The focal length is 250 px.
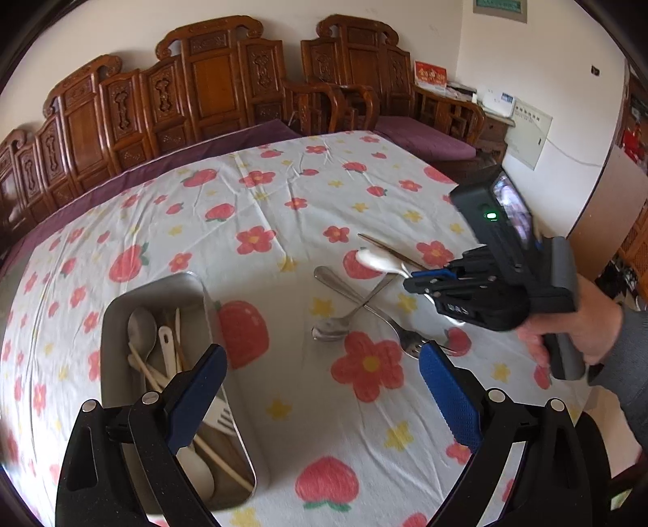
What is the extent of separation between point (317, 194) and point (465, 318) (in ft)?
0.999

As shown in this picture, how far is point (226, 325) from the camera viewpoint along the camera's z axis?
9.39 inches

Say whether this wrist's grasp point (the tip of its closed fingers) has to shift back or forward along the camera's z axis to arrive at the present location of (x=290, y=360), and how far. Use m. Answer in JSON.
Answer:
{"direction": "forward", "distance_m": 0.087}

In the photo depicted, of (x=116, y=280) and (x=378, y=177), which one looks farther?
(x=378, y=177)

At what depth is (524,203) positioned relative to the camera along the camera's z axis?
14.1cm

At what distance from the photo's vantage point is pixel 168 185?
43.7 centimetres

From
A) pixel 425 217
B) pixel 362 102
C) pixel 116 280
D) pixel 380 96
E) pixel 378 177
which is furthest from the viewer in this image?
pixel 380 96

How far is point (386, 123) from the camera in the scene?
1020 mm

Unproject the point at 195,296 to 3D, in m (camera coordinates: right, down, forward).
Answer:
(-0.134, 0.021, 0.234)

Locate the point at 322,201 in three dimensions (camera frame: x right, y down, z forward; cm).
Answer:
(-0.2, -11.7, 38.0)

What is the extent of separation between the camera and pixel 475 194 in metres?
0.126

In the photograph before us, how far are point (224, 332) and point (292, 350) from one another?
72 millimetres

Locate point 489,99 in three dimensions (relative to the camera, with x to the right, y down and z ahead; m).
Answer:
(1.119, -1.190, 1.081)

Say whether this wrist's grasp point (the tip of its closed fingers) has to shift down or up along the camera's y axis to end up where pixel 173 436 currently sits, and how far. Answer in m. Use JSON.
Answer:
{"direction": "down", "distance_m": 0.017}

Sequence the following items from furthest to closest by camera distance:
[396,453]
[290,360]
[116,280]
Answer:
1. [116,280]
2. [290,360]
3. [396,453]

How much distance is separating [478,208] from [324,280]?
0.182 meters

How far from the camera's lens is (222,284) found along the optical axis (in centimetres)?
27.2

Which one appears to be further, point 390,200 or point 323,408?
point 390,200

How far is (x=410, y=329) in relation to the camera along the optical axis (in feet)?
0.785

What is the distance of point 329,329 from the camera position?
0.233m

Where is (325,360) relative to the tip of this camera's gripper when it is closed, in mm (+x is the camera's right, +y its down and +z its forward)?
(2, 42, 88)

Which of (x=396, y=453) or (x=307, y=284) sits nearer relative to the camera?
(x=396, y=453)

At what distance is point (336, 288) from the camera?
271 millimetres

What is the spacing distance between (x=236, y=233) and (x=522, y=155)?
1.799 metres

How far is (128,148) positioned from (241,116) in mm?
569

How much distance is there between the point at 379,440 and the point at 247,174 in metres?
0.475

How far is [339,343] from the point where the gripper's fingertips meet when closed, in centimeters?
10.5
